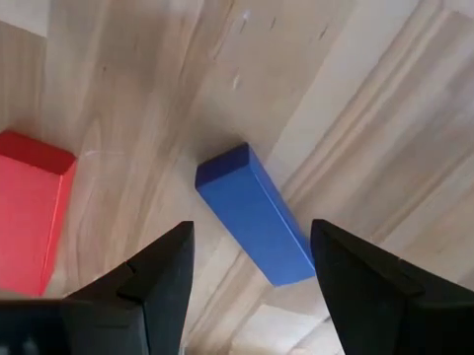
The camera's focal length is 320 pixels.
Question: Camera distance of the red bar at (22, 213) (millimetres)? Roughly is fine.
Answer: approx. 133 mm

Question: Is the purple bar at (256, 227) beyond where the jaws end up after a 10 mm advance along their pointing direction?
Answer: yes

Question: Which direction and how far sideways to align the fingertips with the red bar at (22, 213) (millimetres)? Roughly is fine.
Answer: 96 mm to the left

